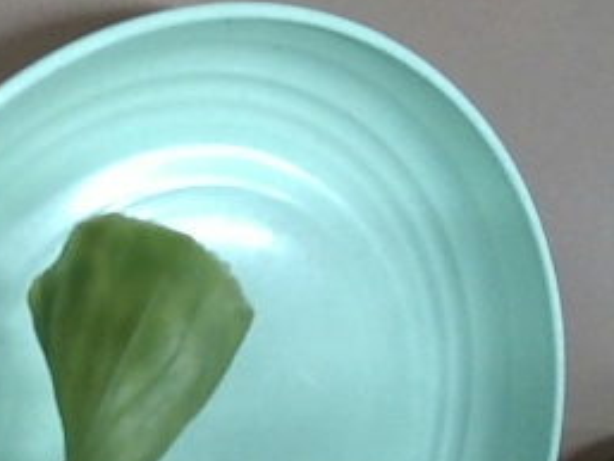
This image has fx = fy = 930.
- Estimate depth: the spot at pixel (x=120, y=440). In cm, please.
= 13.1
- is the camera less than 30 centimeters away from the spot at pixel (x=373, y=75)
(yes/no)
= yes
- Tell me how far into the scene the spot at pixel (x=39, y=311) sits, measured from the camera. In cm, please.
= 14.3
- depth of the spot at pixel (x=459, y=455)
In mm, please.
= 262
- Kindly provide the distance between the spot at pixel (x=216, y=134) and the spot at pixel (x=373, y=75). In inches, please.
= 1.6
